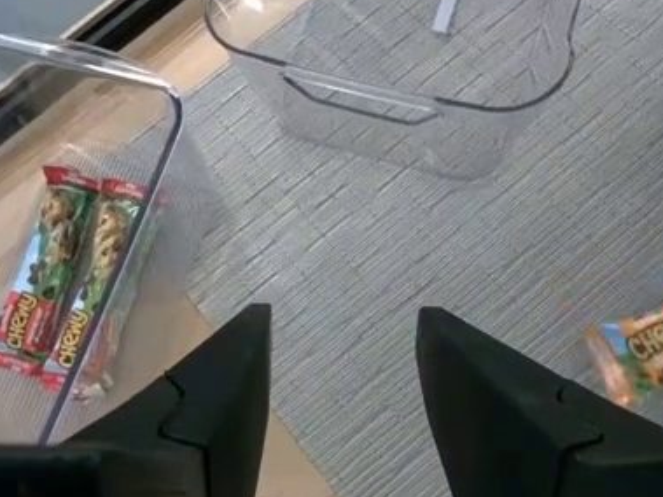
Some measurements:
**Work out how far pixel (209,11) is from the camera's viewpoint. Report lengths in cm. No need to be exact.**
39 cm.

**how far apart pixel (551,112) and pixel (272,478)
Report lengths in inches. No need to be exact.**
11 in.

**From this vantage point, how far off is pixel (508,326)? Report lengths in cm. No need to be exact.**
32 cm.

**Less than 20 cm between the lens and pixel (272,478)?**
No.

